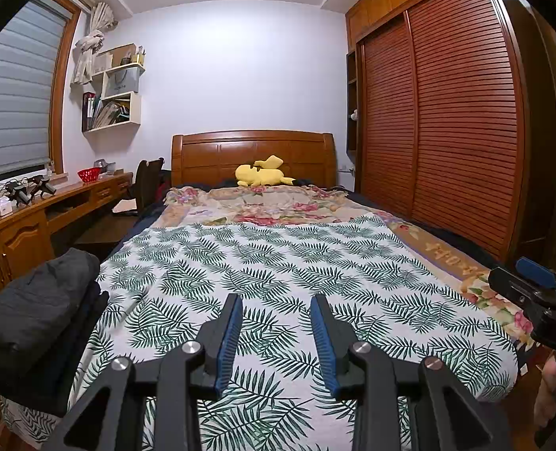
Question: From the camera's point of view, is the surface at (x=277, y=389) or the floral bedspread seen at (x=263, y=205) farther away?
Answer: the floral bedspread seen at (x=263, y=205)

